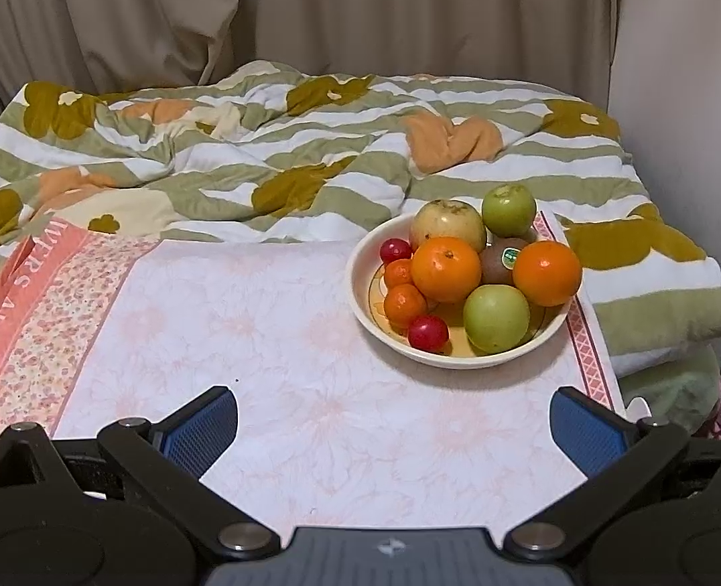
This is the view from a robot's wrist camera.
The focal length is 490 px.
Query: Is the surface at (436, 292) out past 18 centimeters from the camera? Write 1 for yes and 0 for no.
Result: 1
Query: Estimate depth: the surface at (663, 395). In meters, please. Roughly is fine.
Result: 0.62 meters
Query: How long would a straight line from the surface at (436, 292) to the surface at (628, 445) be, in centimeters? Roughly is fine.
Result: 31 centimeters
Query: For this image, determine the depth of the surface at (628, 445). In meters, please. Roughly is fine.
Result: 0.09 meters
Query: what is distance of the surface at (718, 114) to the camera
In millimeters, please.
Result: 750 millimeters
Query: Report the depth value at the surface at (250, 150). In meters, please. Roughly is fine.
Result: 1.06 meters
